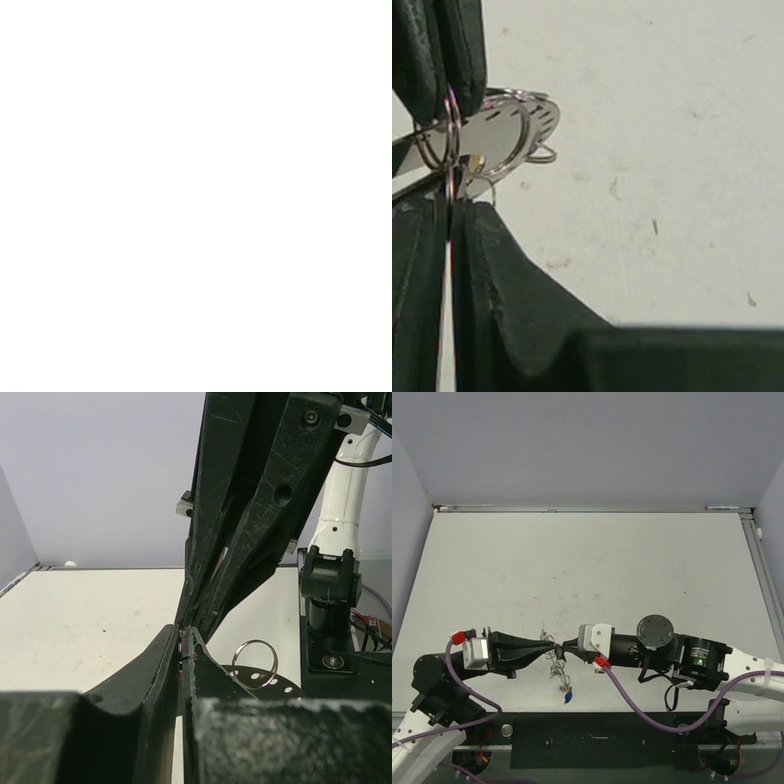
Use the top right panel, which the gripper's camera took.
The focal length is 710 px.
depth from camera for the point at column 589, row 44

approx. 0.602m

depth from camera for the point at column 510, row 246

approx. 0.113m

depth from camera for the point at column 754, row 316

approx. 0.572m

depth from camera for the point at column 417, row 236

approx. 0.113m

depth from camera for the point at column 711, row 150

approx. 0.622m

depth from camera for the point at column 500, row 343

approx. 0.074m

